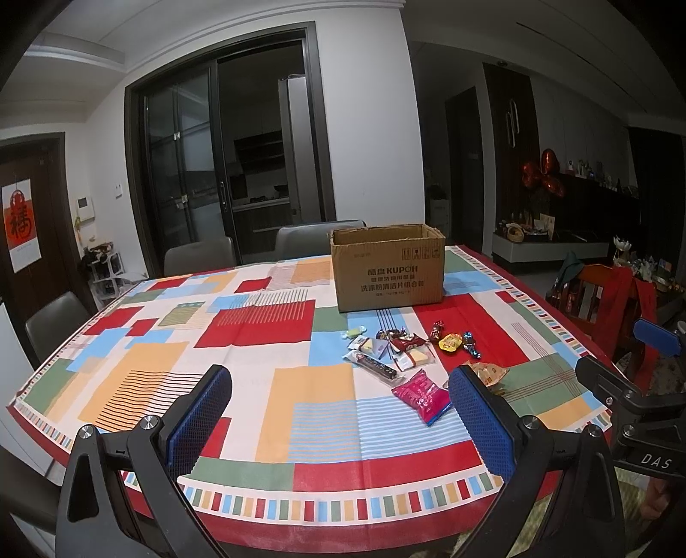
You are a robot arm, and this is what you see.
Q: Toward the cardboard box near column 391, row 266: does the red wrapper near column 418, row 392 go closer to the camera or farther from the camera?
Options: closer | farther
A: farther
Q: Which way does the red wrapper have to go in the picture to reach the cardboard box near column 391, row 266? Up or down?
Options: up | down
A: up
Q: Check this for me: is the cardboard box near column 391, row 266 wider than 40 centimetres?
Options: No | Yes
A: No
